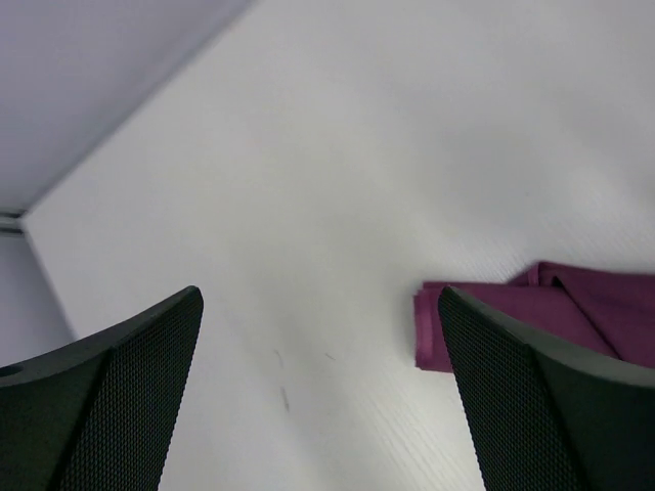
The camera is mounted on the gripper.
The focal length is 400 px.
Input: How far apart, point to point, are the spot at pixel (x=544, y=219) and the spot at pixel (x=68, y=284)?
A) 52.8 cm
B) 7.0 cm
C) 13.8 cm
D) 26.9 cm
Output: A
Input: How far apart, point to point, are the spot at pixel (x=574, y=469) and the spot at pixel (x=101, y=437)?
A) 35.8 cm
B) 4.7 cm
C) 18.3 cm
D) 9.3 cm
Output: D
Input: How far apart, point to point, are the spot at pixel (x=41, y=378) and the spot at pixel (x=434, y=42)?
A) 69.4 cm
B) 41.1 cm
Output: B
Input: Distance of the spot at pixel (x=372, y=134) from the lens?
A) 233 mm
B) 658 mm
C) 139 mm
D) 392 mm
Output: D
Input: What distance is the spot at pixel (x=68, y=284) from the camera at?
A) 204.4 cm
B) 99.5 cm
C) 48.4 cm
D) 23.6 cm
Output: C
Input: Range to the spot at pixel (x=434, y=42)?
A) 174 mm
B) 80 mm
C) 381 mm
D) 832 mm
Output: C
